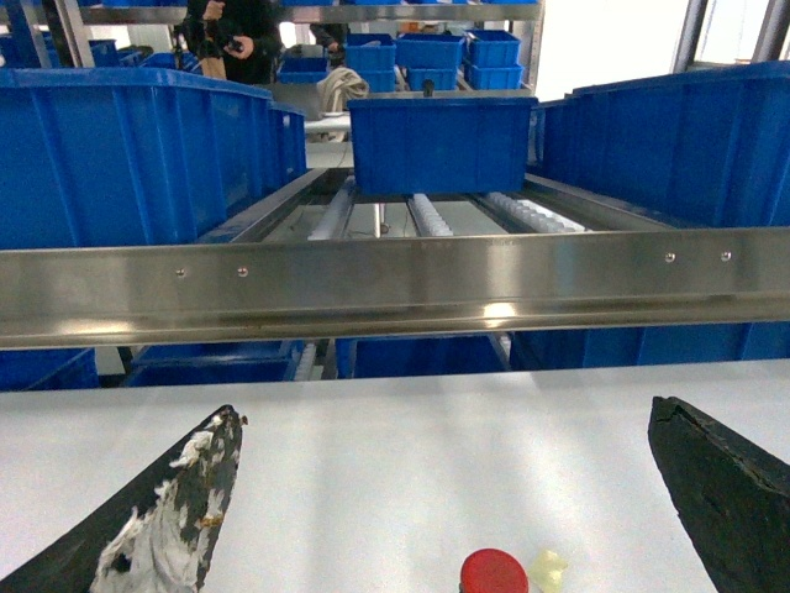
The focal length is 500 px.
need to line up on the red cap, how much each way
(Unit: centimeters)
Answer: right by 3.9; down by 20.5
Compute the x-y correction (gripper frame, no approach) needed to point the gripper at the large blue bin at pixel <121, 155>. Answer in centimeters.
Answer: left by 25.4; down by 3.5
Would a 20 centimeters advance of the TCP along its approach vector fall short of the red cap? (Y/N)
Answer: N
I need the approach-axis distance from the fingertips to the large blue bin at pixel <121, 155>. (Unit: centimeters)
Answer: 36.6
